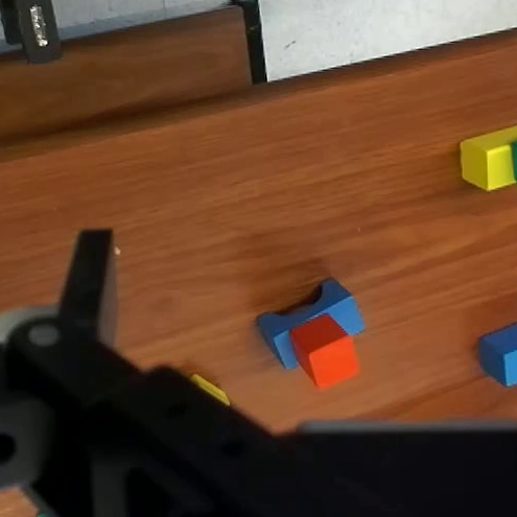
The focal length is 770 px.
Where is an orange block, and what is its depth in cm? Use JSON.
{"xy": [324, 347], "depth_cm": 47.9}
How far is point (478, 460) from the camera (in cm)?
9.1
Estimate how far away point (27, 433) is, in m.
0.12
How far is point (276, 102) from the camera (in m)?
0.48
